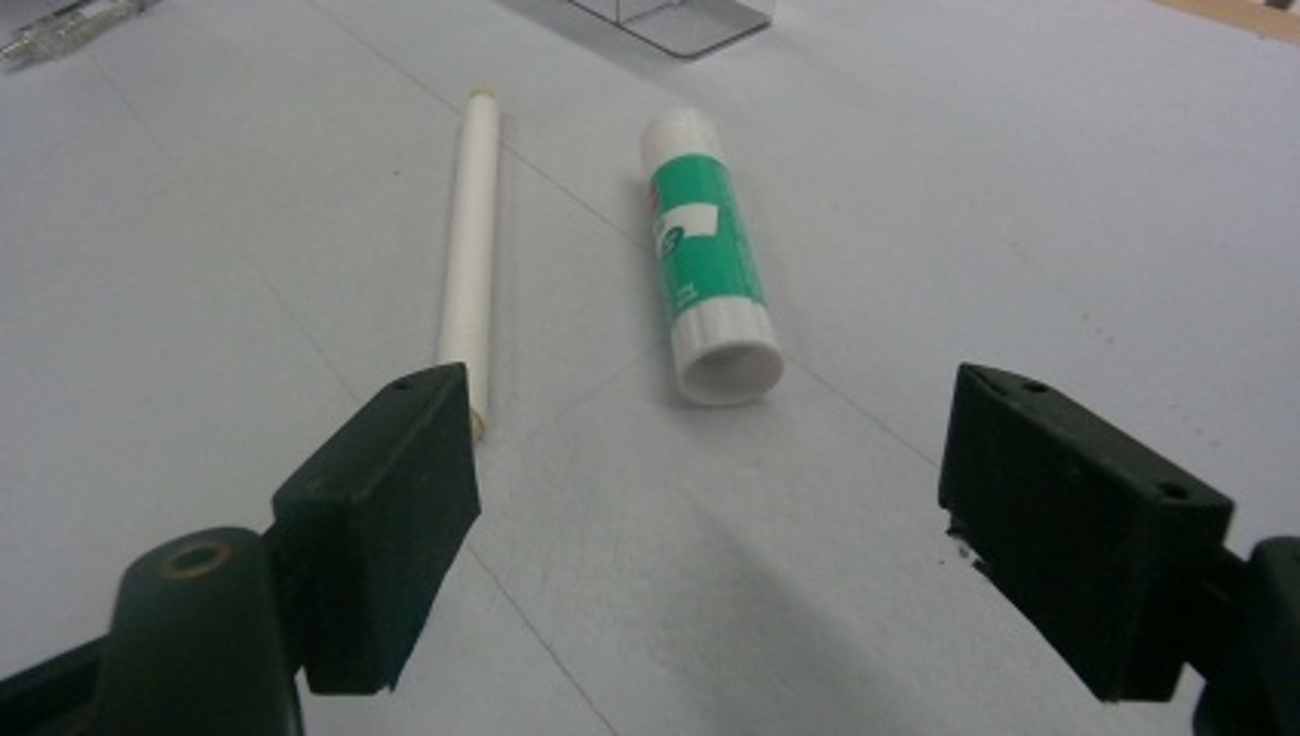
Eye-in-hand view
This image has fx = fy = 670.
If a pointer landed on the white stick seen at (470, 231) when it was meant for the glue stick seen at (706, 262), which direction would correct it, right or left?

Right.

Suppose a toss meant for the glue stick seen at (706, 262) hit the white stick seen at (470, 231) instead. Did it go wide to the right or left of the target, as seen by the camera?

Left.

